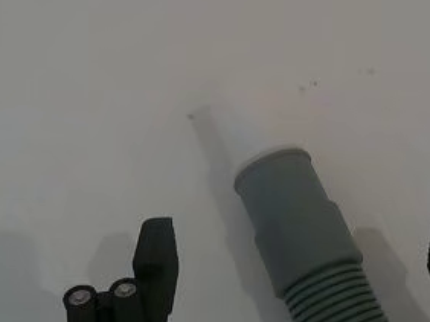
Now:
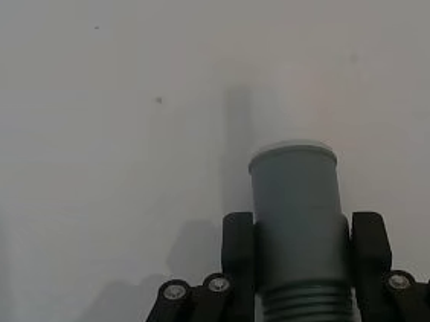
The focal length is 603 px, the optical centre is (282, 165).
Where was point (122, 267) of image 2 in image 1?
hidden
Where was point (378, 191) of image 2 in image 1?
[396, 196]
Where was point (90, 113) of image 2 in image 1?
[129, 134]
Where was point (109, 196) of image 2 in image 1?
[147, 209]
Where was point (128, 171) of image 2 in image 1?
[165, 186]
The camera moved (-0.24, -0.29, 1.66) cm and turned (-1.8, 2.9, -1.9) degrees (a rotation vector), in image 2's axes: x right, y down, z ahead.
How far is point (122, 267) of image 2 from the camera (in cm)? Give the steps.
In image 1: hidden, so can't triangulate
Depth by eye: about 19.4 cm
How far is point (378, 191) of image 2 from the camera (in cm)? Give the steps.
In image 1: (396, 196)
Lens distortion: small
With the camera's turn undone = (396, 196) rotated by (1.8, -2.9, 1.9) degrees = (364, 180)
Parallax in x = 364 - 378 = -14 px
Pixels from centre = 364 - 282 = 82 px
Depth = (focal length * move right - pixels from centre * move ahead) / parallax = (603 * (-0.24) - 82 * 1.66) / (-14) = (-144.72 - 136.12) / (-14) = -280.84 / (-14) = 20.1 cm
